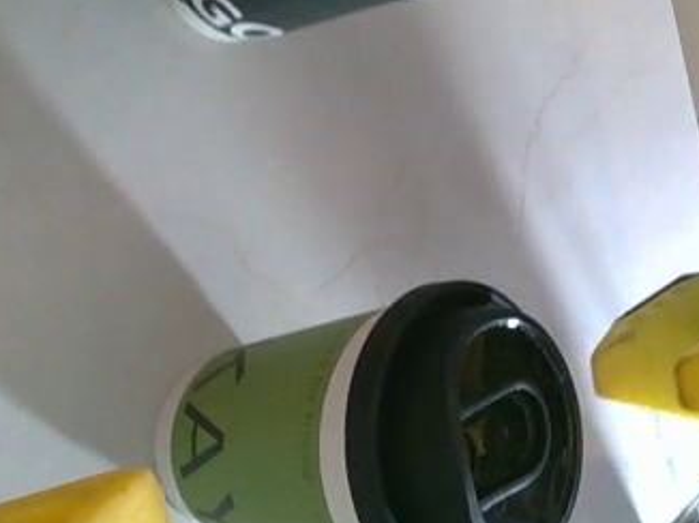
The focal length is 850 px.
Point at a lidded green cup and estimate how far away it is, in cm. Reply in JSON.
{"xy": [378, 446], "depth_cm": 21.1}
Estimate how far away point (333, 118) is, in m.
0.38
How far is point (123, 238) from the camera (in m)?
0.29
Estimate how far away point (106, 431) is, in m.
0.27
